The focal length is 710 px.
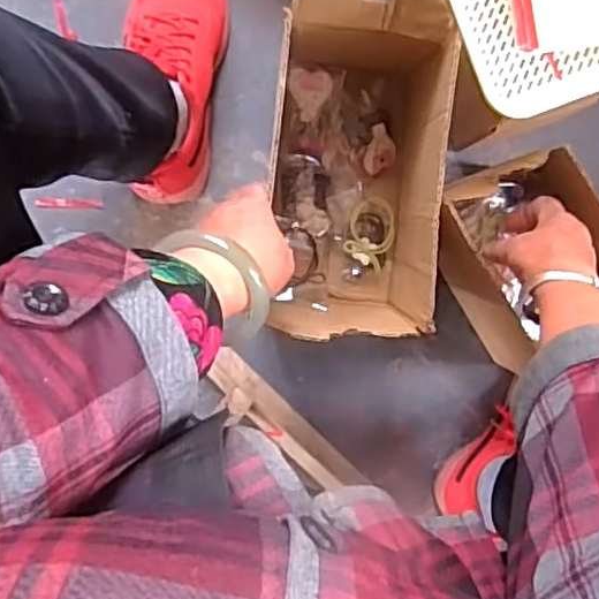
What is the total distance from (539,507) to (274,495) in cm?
14.0

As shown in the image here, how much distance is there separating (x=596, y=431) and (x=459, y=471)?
0.363m

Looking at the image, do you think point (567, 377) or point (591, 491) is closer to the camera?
point (591, 491)

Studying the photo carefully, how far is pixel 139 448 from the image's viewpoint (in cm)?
34.2

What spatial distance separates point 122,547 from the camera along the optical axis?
21.6 cm

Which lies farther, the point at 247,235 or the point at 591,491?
the point at 247,235

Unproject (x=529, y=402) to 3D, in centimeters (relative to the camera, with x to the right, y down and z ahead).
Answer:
(14.4, 6.4, 42.9)

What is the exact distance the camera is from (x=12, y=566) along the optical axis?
204 mm

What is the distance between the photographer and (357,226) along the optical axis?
0.702 m

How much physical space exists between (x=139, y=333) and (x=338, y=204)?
38.6 centimetres

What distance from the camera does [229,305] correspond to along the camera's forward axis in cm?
41.2

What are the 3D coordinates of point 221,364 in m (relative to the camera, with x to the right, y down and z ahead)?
(-0.069, 0.061, 0.706)

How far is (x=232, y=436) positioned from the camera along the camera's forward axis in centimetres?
36.1

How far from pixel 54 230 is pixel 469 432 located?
18.06 inches

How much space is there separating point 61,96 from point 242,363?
335 millimetres

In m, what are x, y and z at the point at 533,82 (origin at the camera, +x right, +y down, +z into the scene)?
(0.185, -0.170, 0.528)

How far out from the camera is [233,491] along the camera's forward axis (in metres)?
0.338

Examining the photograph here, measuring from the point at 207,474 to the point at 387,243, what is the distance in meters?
0.446

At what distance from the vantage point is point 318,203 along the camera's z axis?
2.297 ft

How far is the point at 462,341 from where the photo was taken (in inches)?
28.97
